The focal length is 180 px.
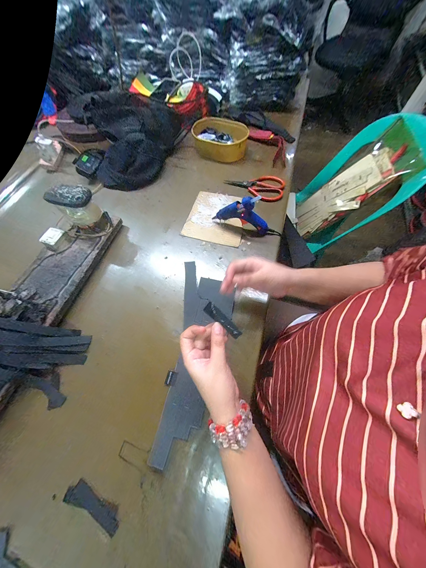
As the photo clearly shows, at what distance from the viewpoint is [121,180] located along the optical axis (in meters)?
0.543

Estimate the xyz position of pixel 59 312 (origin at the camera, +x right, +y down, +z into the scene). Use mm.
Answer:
(-321, 60, 378)

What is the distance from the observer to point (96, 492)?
283 mm

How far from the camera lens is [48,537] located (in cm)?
26.0

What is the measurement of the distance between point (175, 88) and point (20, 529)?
1.127 meters

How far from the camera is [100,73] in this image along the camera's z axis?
2.358ft

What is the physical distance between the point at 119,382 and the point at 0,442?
191mm

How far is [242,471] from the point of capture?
0.711ft

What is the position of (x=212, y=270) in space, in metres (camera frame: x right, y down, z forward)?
(0.000, -0.032, 0.438)

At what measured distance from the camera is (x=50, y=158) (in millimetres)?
598

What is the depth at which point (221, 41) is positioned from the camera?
0.575 m

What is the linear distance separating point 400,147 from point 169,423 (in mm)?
970

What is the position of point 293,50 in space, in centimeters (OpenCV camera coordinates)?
(24.1, -69.8, 54.1)

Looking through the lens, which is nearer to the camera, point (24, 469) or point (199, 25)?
point (24, 469)

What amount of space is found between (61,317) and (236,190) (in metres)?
0.545

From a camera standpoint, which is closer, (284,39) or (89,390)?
(89,390)

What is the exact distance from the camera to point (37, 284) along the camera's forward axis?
1.318 ft

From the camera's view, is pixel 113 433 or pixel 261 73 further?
pixel 261 73

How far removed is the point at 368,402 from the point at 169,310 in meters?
0.340

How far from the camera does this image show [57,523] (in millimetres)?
266

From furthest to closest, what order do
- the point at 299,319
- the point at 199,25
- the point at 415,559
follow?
the point at 199,25, the point at 299,319, the point at 415,559

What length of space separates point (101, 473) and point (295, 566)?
28.6 cm

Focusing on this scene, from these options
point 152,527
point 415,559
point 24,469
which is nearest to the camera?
point 415,559
